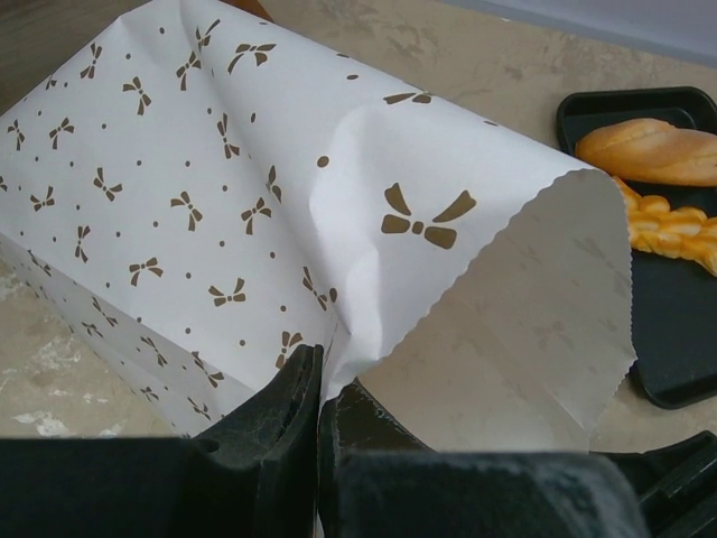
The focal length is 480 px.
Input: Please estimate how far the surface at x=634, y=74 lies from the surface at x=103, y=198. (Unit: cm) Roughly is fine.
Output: Roughly 62 cm.
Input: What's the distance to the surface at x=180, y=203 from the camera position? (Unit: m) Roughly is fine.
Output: I'd estimate 0.22 m.
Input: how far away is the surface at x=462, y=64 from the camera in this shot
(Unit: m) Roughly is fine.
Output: 0.52 m, roughly.
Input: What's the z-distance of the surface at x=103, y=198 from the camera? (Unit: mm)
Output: That's 243 mm.
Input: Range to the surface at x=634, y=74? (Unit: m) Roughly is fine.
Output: That's 0.60 m.
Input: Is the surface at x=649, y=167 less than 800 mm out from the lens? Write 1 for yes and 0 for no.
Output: 1
